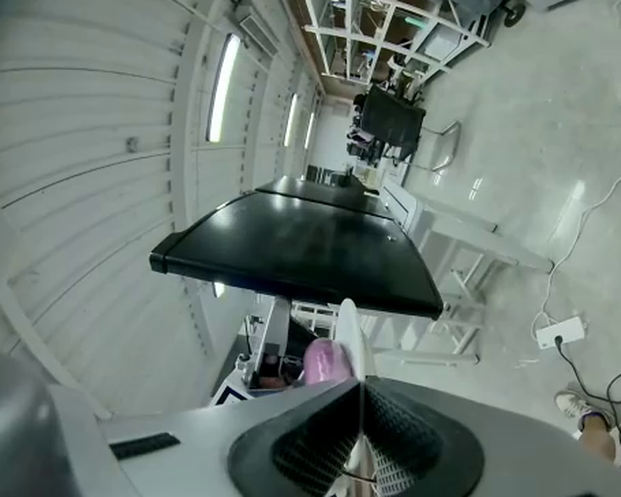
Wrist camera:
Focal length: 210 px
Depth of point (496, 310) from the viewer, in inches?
31.9

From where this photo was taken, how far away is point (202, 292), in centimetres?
309.7

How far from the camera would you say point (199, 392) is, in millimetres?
3206

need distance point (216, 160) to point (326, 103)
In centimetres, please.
335.5

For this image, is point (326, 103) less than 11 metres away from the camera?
yes

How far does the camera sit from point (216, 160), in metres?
3.058

